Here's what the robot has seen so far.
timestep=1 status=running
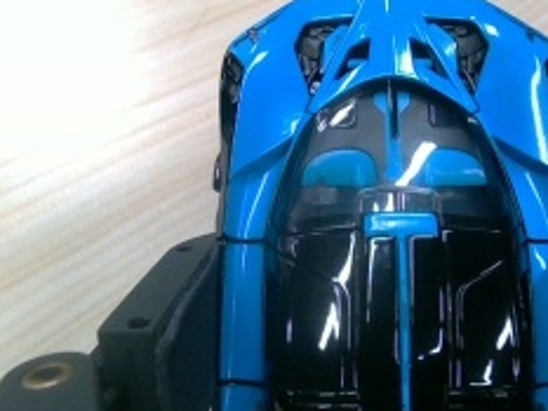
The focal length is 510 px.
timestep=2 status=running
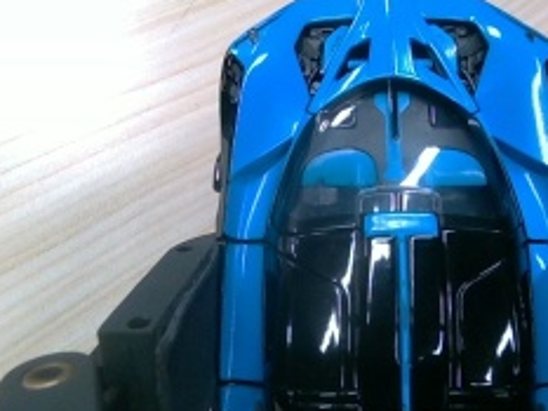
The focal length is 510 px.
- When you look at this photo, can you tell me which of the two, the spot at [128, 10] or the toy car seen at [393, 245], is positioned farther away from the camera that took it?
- The spot at [128, 10].
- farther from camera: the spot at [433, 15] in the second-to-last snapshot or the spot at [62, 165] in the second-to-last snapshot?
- The spot at [62, 165] in the second-to-last snapshot.
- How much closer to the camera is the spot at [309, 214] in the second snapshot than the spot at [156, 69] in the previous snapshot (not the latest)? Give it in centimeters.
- 18.7 cm.
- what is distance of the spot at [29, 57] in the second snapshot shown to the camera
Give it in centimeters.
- Roughly 24.7 cm.
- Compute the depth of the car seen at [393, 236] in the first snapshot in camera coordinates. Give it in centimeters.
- Roughly 7.6 cm.
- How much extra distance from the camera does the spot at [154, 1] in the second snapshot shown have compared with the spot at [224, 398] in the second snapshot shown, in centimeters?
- Roughly 20.4 cm.
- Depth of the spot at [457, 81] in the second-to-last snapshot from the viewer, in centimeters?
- Roughly 8.4 cm.
